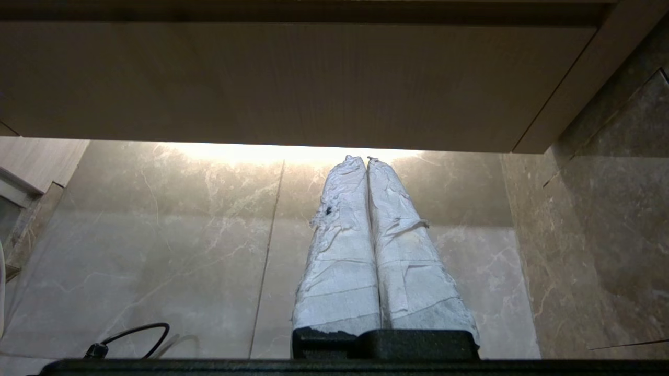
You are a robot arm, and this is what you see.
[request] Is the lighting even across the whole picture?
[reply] No, there is a bright glow near the top middle, while the panel above it is in shadow.
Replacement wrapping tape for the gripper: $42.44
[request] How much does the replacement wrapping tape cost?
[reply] The replacement wrapping tape costs $42.44.
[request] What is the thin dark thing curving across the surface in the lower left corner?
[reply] A black cable
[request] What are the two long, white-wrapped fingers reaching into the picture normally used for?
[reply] Gripping and picking things up
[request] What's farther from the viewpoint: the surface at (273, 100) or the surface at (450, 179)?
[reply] the surface at (450, 179)
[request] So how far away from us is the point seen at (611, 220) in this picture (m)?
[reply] ~0.495 m
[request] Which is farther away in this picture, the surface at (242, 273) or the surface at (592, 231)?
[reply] the surface at (242, 273)
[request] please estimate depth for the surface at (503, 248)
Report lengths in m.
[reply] ~0.735 m
